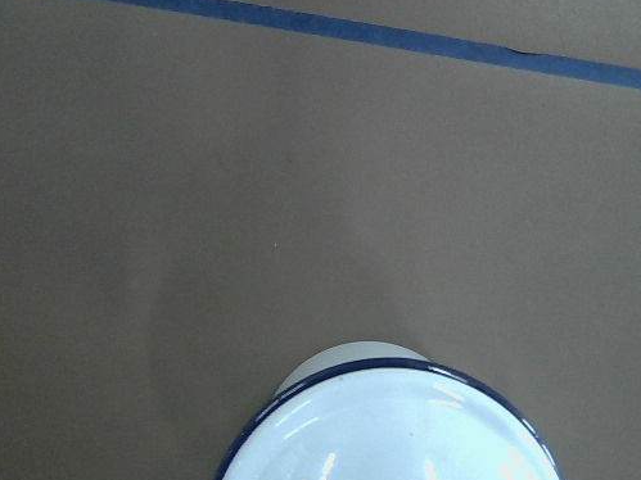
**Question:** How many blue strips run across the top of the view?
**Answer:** There is one blue strip.

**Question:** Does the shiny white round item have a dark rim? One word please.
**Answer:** Yes

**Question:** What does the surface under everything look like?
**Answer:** Plain, flat grey-brown surface

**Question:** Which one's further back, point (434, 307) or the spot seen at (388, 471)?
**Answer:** point (434, 307)

